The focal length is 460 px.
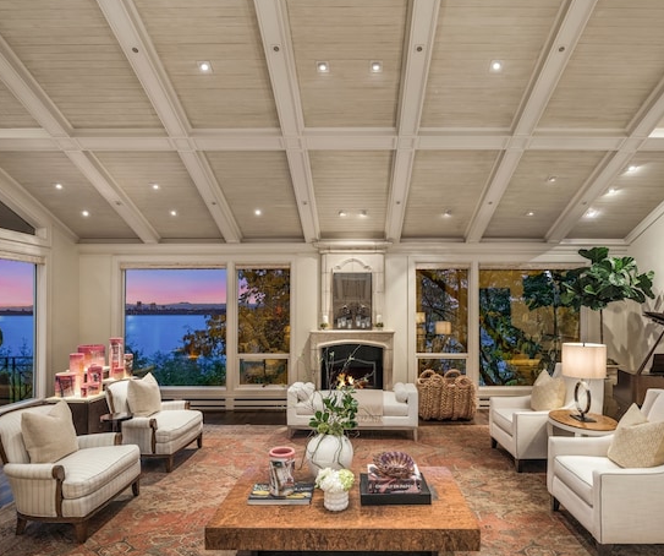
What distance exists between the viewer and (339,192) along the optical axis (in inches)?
245

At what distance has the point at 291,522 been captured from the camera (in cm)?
262

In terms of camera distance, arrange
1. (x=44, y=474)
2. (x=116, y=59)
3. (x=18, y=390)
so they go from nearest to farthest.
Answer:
(x=44, y=474) < (x=116, y=59) < (x=18, y=390)

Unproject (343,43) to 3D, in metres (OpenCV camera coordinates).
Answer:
(0.10, -2.14, 4.20)

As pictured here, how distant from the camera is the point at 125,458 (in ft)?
12.6

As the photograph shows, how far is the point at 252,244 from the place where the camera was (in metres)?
7.42

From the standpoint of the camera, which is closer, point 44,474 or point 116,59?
point 44,474

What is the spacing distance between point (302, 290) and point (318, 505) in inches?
185

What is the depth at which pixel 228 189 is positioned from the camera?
6.21 meters

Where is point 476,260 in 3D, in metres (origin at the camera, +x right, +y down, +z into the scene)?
(2.31, -0.29, 7.30)

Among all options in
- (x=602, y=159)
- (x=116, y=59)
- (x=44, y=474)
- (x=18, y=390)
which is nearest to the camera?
(x=44, y=474)

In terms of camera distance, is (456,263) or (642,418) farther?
(456,263)

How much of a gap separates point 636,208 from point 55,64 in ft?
23.9

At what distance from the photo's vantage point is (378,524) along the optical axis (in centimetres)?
258

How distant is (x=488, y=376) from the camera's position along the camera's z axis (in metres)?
7.42

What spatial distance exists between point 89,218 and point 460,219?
547cm

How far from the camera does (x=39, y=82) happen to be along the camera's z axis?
188 inches

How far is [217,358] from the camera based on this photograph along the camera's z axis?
7757 mm

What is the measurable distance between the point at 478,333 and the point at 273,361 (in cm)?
332

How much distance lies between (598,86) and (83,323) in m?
7.76

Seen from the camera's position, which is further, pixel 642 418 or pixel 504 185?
pixel 504 185

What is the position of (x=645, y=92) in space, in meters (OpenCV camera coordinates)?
(3.18, -1.88, 4.54)

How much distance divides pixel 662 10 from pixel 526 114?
4.40 feet
